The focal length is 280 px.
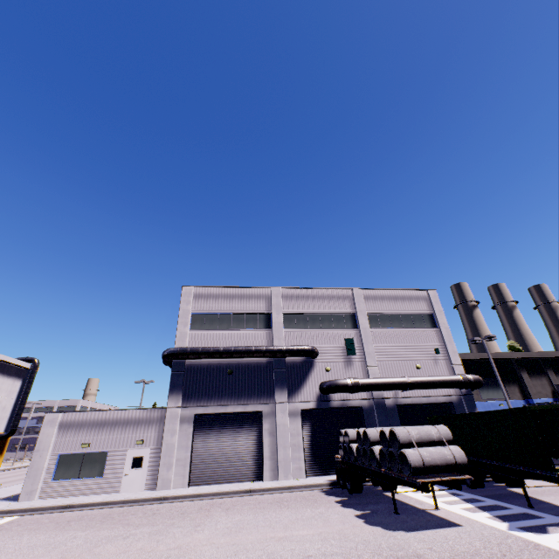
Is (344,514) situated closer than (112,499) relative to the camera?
Yes

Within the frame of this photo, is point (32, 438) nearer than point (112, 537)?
No

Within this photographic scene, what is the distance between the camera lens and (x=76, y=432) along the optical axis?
19.2 metres

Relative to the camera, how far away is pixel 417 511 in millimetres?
11828

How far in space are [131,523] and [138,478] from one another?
712 cm

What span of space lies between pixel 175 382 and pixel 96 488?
24.8 feet

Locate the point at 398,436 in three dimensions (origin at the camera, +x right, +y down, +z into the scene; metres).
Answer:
(4.74, 6.23, 11.11)

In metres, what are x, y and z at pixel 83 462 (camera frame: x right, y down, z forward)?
(-13.04, 12.17, 18.59)

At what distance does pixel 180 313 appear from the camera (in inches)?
944

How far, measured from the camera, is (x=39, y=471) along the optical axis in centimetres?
1783

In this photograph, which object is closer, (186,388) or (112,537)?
(112,537)

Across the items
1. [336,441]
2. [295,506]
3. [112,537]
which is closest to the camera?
[112,537]

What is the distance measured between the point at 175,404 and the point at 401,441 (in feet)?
52.4

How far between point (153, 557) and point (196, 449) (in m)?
11.8

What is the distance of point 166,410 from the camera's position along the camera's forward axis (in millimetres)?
20391

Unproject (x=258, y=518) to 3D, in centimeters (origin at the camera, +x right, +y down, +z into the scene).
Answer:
(-93, 1035, 1211)

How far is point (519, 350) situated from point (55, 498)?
3369 inches

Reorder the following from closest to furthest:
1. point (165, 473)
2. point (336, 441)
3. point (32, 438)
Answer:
point (165, 473) → point (336, 441) → point (32, 438)

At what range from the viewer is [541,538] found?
8.54m

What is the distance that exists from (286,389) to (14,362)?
5080cm

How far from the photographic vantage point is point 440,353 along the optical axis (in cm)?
2553

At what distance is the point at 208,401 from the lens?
21188 mm

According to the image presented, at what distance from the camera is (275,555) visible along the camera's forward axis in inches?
332
